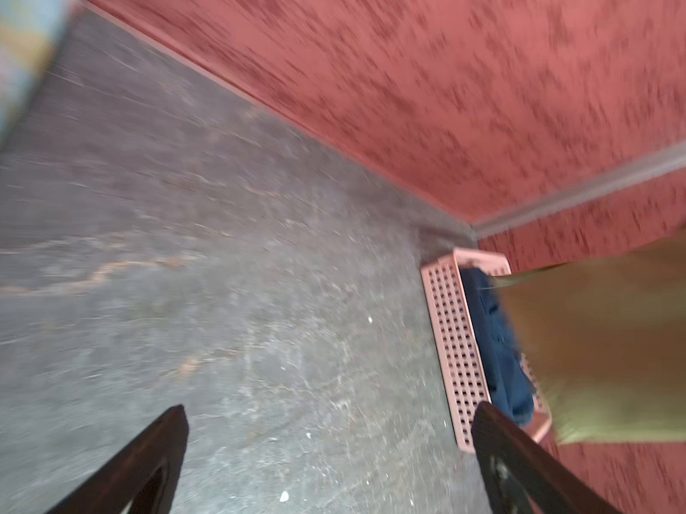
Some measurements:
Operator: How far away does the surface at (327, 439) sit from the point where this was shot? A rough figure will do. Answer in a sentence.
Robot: Relative to the camera, the surface at (327, 439) sits at a depth of 36 cm.
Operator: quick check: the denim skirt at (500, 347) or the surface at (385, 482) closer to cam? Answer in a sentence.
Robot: Comparing the denim skirt at (500, 347) and the surface at (385, 482), the smaller distance from the camera belongs to the surface at (385, 482).
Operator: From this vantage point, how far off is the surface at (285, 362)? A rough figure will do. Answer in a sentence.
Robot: By my estimate, the surface at (285, 362) is 35 cm from the camera.
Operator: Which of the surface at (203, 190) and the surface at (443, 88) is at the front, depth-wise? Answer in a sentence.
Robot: For the surface at (203, 190) versus the surface at (443, 88), closer to the camera is the surface at (203, 190).
